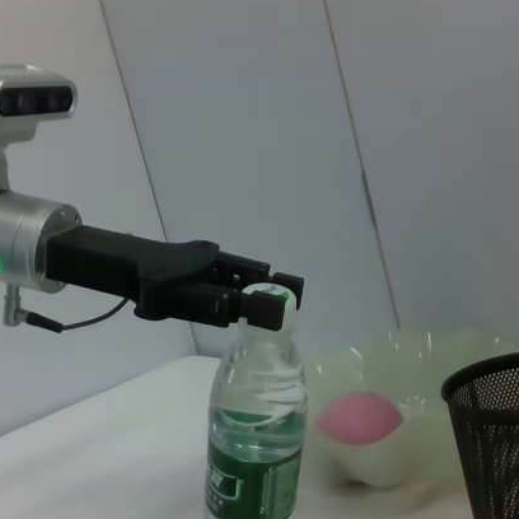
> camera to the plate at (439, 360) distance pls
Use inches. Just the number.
25.6
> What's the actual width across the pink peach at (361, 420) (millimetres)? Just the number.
58
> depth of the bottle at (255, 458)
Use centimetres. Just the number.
45.9
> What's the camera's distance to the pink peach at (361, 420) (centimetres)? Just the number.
53.2
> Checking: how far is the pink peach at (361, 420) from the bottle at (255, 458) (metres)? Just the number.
0.108
